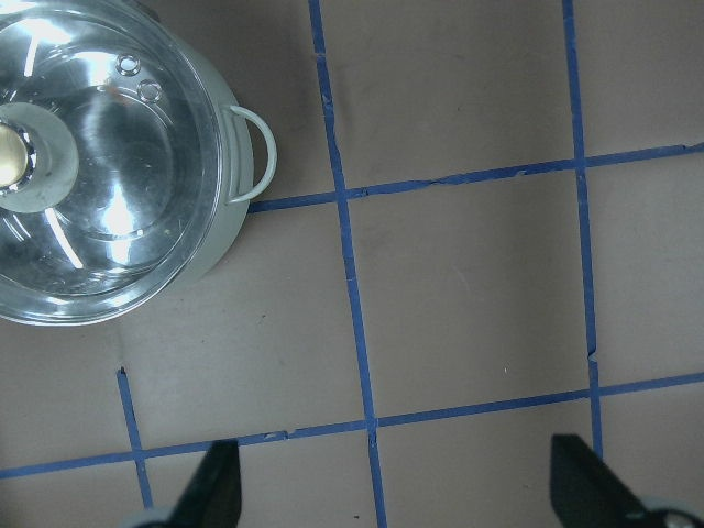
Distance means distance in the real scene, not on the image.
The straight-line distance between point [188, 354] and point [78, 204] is 18 cm.
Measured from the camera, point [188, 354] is 52 cm away.
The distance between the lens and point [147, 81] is 40 cm.
